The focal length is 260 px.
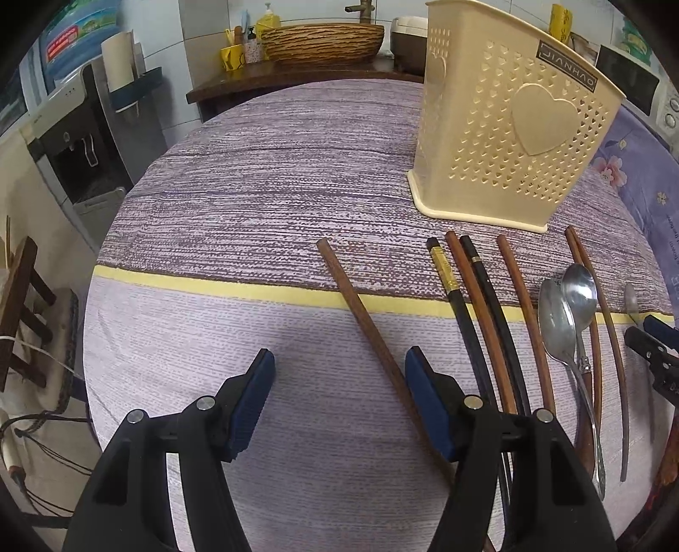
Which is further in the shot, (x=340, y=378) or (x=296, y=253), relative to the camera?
(x=296, y=253)

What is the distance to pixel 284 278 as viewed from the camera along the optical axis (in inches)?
5.96

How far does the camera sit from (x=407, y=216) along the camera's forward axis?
17.9 cm

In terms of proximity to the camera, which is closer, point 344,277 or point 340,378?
point 340,378

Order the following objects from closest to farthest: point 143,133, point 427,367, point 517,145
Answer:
point 427,367
point 517,145
point 143,133

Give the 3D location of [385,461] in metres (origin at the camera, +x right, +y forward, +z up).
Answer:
(0.021, 0.098, -0.081)

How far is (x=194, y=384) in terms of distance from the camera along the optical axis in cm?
11.6

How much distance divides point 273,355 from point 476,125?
16.7 cm

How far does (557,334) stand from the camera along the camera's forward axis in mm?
119

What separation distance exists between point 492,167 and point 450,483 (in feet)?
0.614

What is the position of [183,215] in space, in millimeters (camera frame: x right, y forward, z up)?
(-132, 185, 59)

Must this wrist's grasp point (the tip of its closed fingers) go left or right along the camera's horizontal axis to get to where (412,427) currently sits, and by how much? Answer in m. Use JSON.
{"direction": "right", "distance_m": 0.034}

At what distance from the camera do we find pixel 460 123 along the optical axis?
116mm

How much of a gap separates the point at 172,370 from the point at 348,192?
0.173 m

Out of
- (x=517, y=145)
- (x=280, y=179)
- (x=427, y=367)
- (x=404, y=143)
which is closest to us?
(x=427, y=367)

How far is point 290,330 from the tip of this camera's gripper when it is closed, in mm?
28

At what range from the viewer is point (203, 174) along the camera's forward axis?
0.217m

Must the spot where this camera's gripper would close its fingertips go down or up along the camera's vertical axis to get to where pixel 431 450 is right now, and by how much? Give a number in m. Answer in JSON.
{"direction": "down", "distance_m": 0.044}

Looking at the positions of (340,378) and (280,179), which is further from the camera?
(280,179)

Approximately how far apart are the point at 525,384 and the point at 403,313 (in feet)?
0.276

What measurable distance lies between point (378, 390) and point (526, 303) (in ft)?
0.367

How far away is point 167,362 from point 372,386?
11.5cm

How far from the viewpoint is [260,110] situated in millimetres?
309

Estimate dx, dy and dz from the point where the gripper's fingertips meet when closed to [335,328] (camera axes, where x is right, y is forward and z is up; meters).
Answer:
(-0.003, 0.005, 0.012)

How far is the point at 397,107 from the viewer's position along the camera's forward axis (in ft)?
1.031

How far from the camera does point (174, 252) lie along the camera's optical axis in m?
0.164

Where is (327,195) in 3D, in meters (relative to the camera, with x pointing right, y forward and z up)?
(-0.010, 0.193, 0.069)
